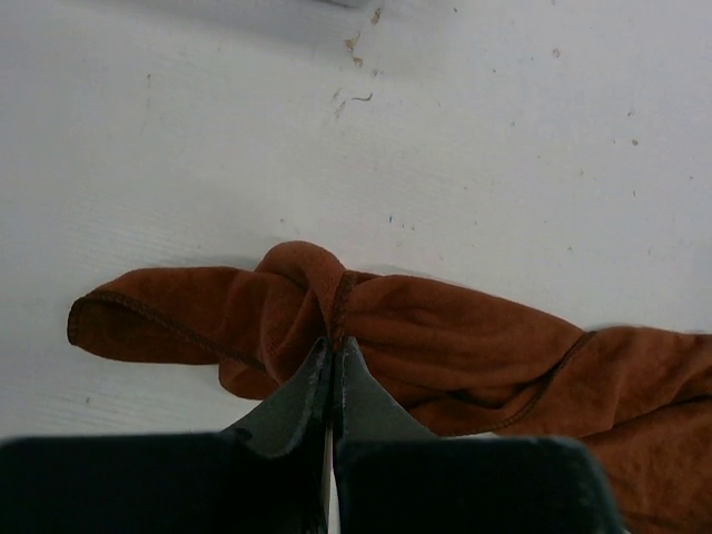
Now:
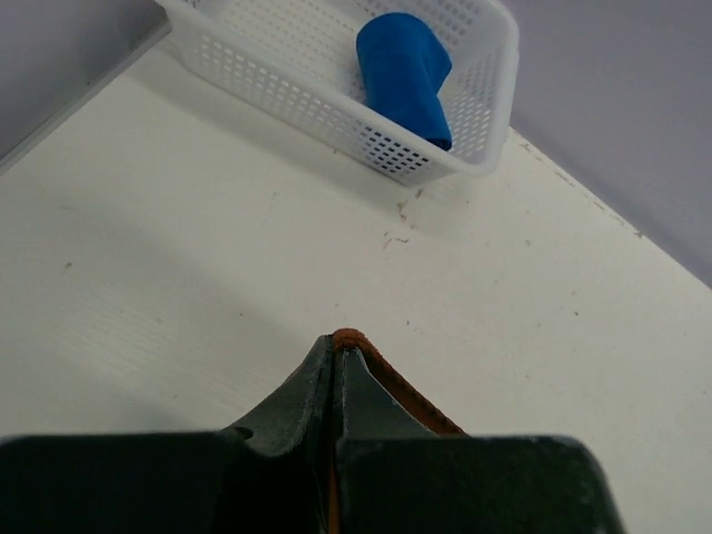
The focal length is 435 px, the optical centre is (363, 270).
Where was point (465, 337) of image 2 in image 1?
[476, 217]
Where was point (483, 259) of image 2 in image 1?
[490, 96]
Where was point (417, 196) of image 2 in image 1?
[375, 20]
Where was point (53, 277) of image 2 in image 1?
out of view
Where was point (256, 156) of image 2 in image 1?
[102, 20]
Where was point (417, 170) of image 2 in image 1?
out of view
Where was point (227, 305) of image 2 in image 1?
[124, 262]
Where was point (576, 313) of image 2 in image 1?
[635, 141]
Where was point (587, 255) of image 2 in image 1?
[649, 48]
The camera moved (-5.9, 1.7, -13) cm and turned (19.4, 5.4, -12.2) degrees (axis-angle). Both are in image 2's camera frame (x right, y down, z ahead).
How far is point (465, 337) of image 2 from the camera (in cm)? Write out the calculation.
Match in image 1: (476, 217)
Lens distortion: small
Without the rotation = (476, 217) rotated by (-19.4, -5.4, 12.2) degrees = (428, 386)
Parallax in y = 386 - 337 = 49 px
Pixels from centre = 386 - 270 = 116 px
Depth = (focal length · move down - pixels from centre · move ahead) / parallax = (435 · 1.7 - 116 · (-13)) / 49 = (739.5 - (-1508)) / 49 = 2247.5 / 49 = 45.9 cm
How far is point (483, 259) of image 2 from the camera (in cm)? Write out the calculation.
Match in image 1: (490, 96)
Lens distortion: small
Without the rotation = (490, 96) rotated by (-19.4, -5.4, 12.2) degrees = (456, 276)
Parallax in x = 456 - 483 = -27 px
Pixels from centre = 456 - 363 = 93 px
Depth = (focal length · move right - pixels from centre · move ahead) / parallax = (435 · (-5.9) - 93 · (-13)) / (-27) = (-2566.5 - (-1209)) / (-27) = -1357.5 / (-27) = 50.3 cm
